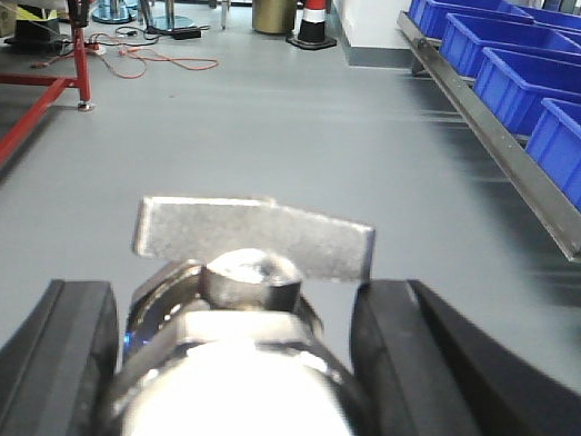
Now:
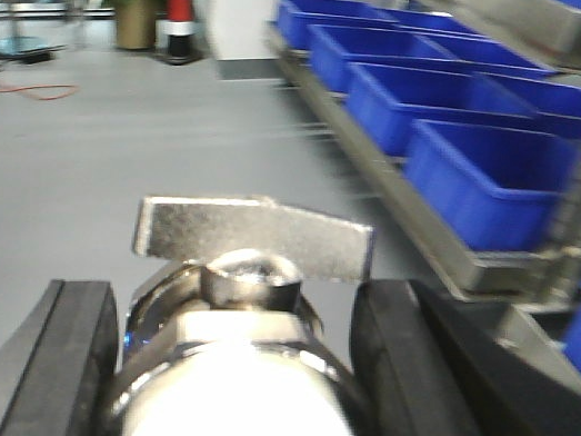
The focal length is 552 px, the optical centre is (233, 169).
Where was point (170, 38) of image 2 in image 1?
[305, 24]
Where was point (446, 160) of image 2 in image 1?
[565, 136]
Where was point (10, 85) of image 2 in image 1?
[163, 55]
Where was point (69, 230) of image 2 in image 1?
[206, 177]
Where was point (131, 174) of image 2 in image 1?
[261, 138]
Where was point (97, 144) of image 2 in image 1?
[232, 111]
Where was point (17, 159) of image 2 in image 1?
[165, 117]
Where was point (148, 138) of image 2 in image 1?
[277, 110]
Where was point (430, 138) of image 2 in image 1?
[552, 115]
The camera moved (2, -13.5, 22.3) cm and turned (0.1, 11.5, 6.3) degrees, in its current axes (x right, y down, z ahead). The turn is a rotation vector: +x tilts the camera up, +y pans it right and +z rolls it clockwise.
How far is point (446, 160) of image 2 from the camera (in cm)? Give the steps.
Same point in image 1: (565, 136)
Lens distortion: small
Without the rotation = (565, 136) rotated by (-0.1, -11.5, -6.3) degrees = (424, 113)
Disparity in y = 113 - 160 = -47 px
Pixels from centre = 113 - 169 = -56 px
Depth = (focal length × move down - pixels from centre × move ahead) / disparity = (552 × (-13.5) - (-56) × 22.3) / (-47) = (-7452 - (-1248.8)) / (-47) = -6203.2 / (-47) = 132.0 cm
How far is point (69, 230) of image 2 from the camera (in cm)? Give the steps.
Same point in image 1: (206, 177)
Lens distortion: small
Without the rotation = (206, 177) rotated by (-0.1, -11.5, -6.3) degrees = (94, 187)
Disparity in y = 187 - 230 = -43 px
Pixels from centre = 187 - 169 = 18 px
Depth = (focal length × move down - pixels from centre × move ahead) / disparity = (552 × (-13.5) - 18 × 22.3) / (-43) = (-7452 - 401.4) / (-43) = -7853.4 / (-43) = 182.6 cm
